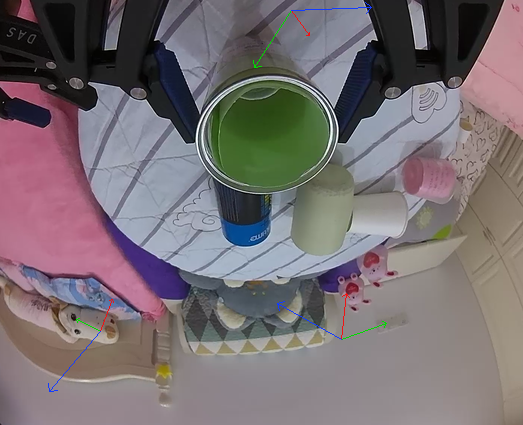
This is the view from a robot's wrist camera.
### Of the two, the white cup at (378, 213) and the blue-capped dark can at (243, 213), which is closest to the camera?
the blue-capped dark can

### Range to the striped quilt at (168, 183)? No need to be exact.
270 millimetres

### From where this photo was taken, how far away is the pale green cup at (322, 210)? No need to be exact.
255 millimetres

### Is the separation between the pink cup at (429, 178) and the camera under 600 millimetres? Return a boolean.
true

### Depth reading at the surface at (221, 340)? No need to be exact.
921 millimetres

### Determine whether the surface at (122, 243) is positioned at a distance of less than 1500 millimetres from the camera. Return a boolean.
true

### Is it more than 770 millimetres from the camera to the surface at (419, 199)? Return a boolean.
false

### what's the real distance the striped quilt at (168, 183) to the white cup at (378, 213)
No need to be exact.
279 millimetres

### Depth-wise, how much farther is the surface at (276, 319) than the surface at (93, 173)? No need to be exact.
648 millimetres

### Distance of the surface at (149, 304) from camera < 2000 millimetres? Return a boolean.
true

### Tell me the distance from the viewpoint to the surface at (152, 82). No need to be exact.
65 millimetres

